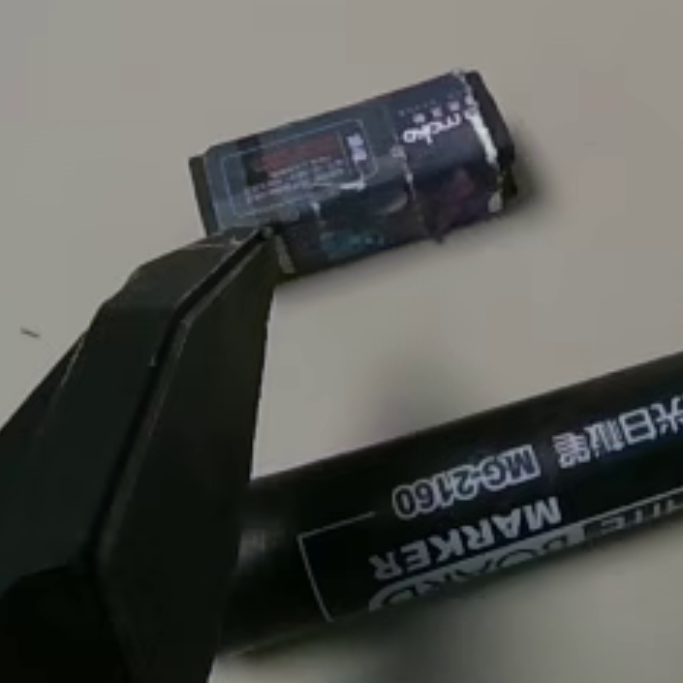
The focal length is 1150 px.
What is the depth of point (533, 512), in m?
0.131
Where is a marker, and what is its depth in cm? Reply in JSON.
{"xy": [576, 481], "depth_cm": 13.1}
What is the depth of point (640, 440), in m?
0.133
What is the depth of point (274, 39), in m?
0.180
